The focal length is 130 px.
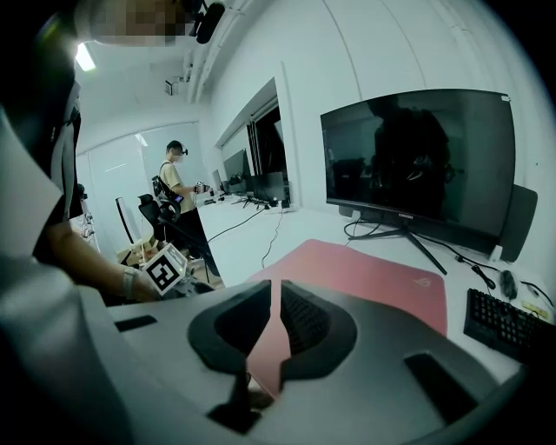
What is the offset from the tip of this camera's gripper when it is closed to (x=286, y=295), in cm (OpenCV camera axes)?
(1.3, 0.7, -1.2)

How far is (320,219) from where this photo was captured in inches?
25.78

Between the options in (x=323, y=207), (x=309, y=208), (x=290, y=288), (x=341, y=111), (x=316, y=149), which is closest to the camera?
(x=290, y=288)

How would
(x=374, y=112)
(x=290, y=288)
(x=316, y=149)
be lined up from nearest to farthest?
(x=290, y=288), (x=374, y=112), (x=316, y=149)

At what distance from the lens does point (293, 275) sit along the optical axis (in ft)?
1.090

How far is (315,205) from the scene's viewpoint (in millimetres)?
862

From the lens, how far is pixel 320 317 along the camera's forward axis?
6.2 cm

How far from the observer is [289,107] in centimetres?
74.2

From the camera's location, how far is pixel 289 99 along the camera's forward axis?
72.2 centimetres

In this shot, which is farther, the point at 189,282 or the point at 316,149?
the point at 316,149

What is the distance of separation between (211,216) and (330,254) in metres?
0.934

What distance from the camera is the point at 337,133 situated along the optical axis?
0.402 meters

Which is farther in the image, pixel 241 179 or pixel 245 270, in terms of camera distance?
pixel 241 179

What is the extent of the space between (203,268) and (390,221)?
1.946 m

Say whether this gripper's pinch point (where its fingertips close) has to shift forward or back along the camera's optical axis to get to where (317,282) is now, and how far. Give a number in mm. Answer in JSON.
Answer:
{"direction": "forward", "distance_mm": 189}

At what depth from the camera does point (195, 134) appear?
2077 mm

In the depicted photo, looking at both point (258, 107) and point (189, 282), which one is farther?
point (258, 107)

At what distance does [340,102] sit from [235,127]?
1644mm

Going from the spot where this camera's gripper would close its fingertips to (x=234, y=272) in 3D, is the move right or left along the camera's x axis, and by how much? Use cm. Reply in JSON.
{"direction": "left", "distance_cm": 12.7}

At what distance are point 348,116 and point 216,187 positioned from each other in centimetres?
246.4

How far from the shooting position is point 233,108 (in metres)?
1.324

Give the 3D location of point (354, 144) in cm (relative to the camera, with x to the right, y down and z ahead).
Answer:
(25.5, -24.8, 37.2)

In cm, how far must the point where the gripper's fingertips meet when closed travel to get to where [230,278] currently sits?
30.5

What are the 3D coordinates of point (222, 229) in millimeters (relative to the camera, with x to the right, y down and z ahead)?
(-306, 63, 697)

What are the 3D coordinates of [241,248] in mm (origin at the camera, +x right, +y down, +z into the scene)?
(-145, 116, 500)

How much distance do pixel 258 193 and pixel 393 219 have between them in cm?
104.7

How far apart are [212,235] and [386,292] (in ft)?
2.359
